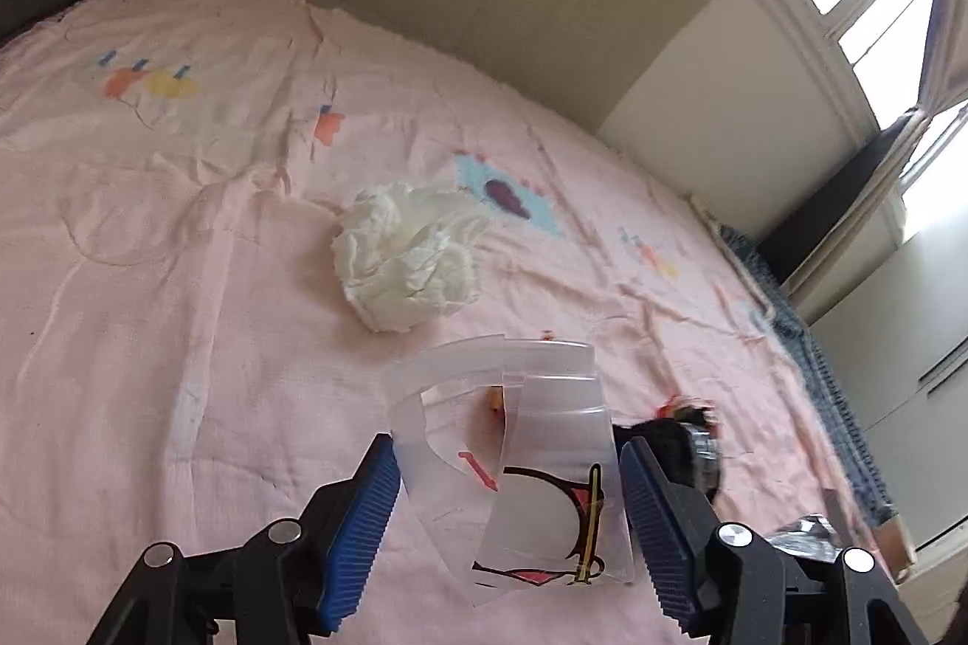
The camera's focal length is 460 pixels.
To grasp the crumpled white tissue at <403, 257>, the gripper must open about 7.4 cm.
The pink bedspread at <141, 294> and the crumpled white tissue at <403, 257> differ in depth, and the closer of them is the pink bedspread.
